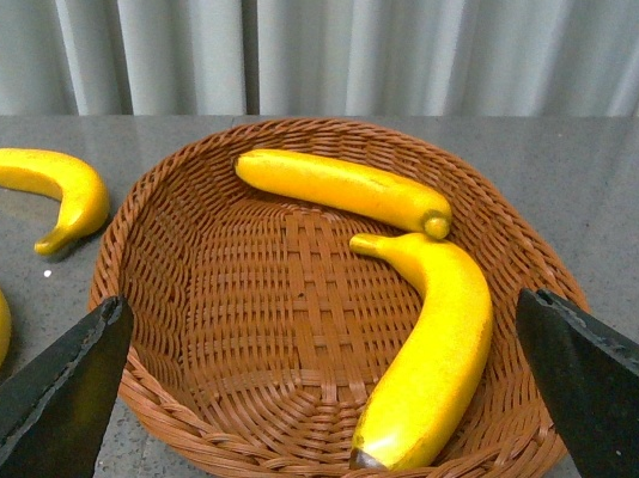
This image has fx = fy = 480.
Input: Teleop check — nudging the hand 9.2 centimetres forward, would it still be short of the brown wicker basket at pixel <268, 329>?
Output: yes
